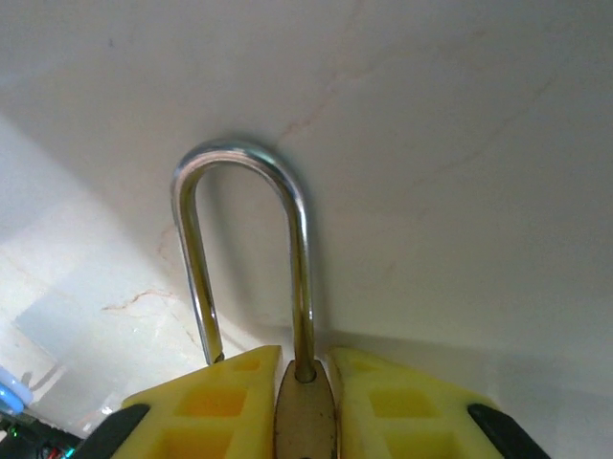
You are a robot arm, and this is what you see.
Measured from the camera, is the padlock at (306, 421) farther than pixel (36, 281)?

Nope

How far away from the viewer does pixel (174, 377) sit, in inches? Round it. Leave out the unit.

6

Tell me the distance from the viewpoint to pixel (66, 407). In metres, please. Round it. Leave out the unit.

0.29

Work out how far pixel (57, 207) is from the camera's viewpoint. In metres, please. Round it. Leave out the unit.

0.10

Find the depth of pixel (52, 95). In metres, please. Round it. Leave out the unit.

0.07

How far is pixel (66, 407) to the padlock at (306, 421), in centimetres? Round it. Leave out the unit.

31

